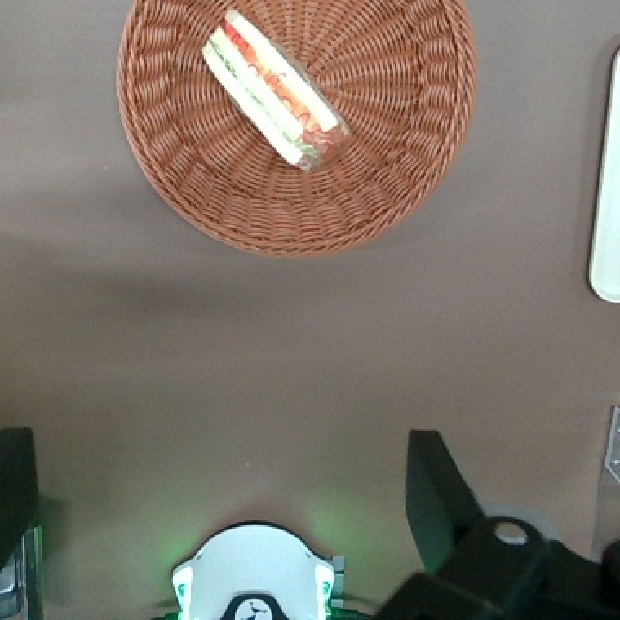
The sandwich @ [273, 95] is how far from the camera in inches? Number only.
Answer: 18.8
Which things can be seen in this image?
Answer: A woven basket, a wrapped sandwich, a white rounded device, black gripper parts, a partly visible white object and a partly visible clear item are in view.
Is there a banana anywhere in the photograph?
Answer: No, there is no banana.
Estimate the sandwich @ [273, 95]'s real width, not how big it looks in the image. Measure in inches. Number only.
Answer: 2.1
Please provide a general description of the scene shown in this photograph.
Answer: The photograph looks down on a plain greyish-brown surface, with a round woven basket holding a wrapped sandwich near the top. A white rounded device with a green glow beside it sits at the bottom, and black gripper parts appear in the lower corners. A white object with rounded corners is partly visible at the right edge.
